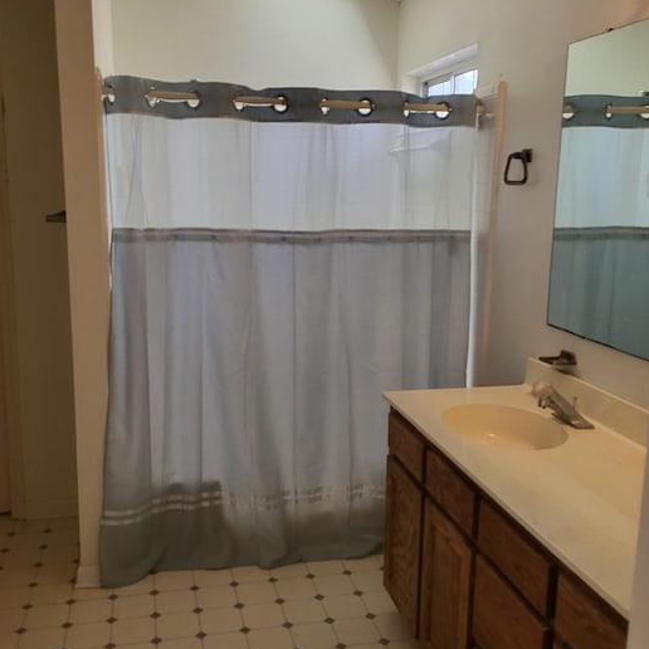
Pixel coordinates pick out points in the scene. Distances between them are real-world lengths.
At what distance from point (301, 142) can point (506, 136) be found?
31.0 inches

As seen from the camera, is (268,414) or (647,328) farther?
(268,414)

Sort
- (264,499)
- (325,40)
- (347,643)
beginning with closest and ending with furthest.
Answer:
1. (347,643)
2. (264,499)
3. (325,40)

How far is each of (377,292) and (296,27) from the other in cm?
151

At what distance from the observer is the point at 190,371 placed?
271cm

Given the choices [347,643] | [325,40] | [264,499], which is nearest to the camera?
[347,643]

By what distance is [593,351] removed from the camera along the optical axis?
220 centimetres

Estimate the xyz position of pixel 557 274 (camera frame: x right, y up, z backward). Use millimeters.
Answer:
(785, 167, -2366)

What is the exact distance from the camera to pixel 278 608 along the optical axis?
2.59 m

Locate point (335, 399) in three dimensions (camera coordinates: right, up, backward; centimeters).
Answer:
(4, -31, -288)

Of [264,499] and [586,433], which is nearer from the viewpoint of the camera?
[586,433]

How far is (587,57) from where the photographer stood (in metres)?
2.16

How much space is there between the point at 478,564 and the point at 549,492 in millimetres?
293

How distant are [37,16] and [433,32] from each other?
1.74 meters

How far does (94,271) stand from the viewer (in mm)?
2565

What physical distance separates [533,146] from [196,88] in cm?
123

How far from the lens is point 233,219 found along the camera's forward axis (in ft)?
8.70

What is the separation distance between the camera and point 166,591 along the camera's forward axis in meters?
2.68

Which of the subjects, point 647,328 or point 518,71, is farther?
point 518,71

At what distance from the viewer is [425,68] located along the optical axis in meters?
3.32

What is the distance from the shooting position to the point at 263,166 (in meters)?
2.65

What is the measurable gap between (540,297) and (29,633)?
2.16 m

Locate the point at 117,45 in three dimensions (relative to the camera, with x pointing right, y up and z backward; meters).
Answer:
(-0.97, 1.30, -3.24)
